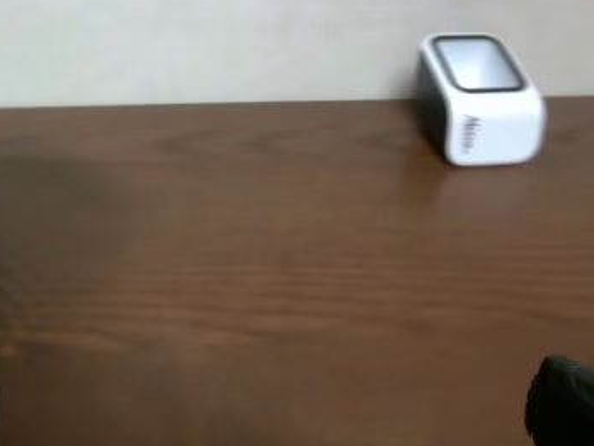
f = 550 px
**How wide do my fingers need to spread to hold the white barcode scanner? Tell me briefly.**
A grasp on the white barcode scanner requires a jaw opening of about 10.6 cm.

